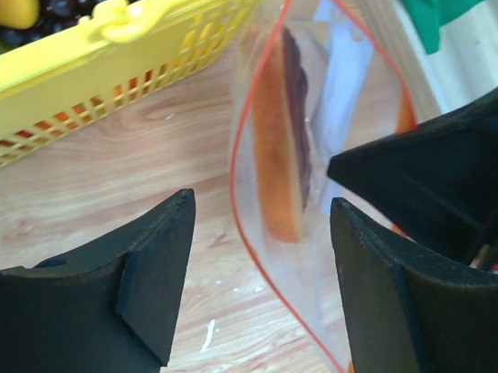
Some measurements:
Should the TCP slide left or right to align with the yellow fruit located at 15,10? left
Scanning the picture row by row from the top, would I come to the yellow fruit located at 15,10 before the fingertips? yes
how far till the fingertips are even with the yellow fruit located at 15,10 200 mm
